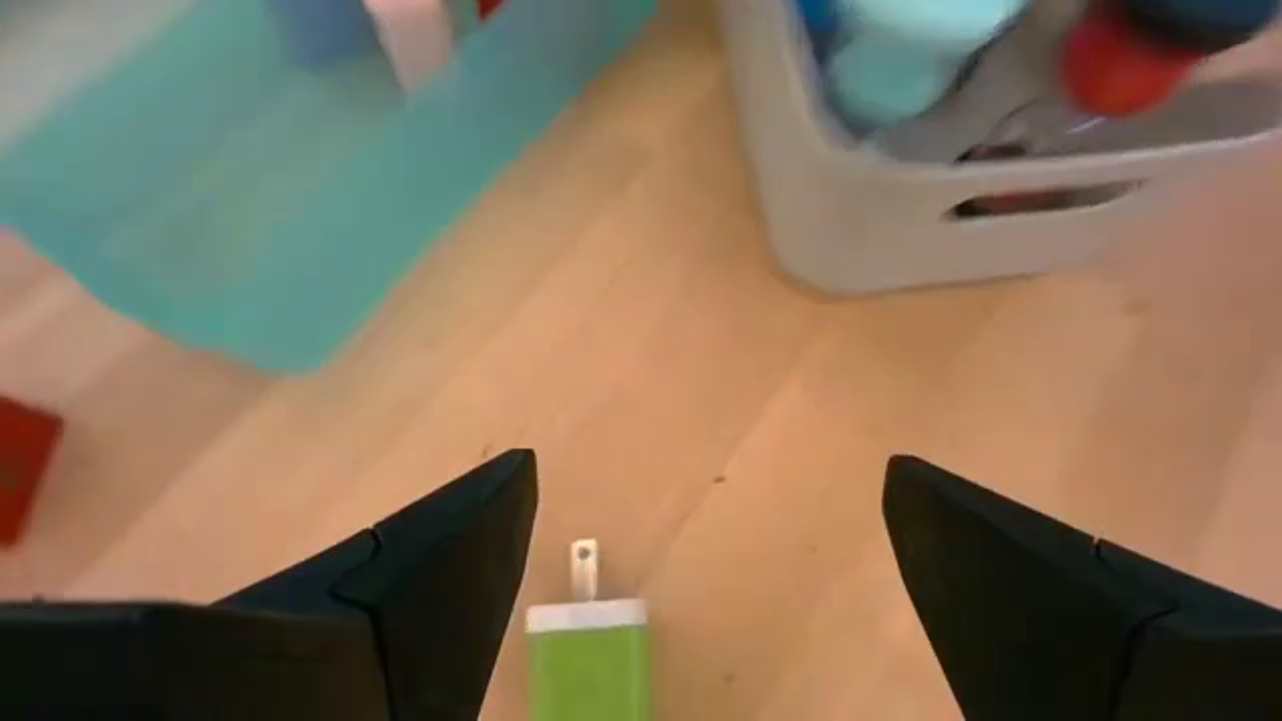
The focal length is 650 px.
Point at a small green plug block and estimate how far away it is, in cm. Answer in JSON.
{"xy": [587, 655], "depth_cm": 16.4}
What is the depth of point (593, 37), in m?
0.25
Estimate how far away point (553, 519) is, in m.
0.21
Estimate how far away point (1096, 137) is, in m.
0.19
